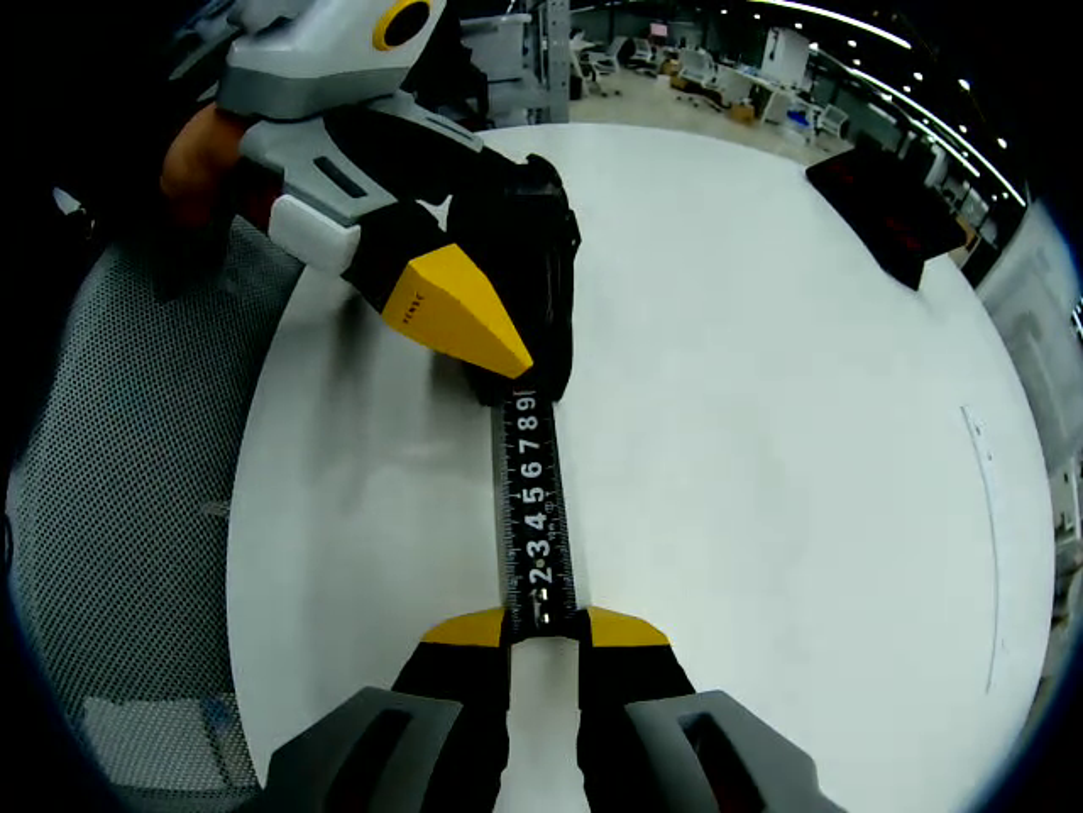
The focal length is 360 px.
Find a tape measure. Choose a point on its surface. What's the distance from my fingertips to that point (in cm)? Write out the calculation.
Where the fingertips would meet: at (555, 593), depth ≈ 12.5 cm
Tape measure: at (535, 551), depth ≈ 11.4 cm
Forward = object depth - fingertip depth = 11.4 - 12.5 = -1.1 cm
Right of the fingertips ≈ -0.7 cm
Down from the fingertips ≈ -2.2 cm
Distance = √(forward² + right² + down²) = √((-1.1)² + (-0.7)² + (-2.2)²) = 2.6 cm
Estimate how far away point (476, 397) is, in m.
0.17
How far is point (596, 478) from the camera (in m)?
0.15
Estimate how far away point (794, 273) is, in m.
0.20
